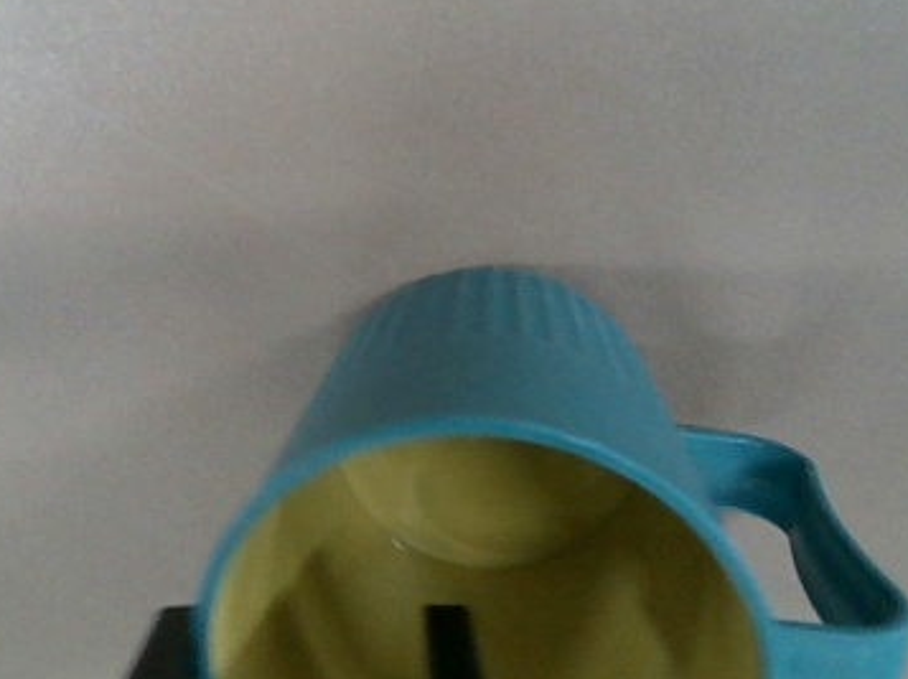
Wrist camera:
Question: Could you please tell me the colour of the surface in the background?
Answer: The surface in the background is grey.

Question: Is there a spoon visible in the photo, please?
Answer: No, there isn't.

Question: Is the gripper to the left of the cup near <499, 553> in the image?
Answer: Yep.

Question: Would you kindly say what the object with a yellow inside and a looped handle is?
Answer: It is a mug.

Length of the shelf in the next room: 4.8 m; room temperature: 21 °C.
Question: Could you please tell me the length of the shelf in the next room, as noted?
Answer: 4.8 m

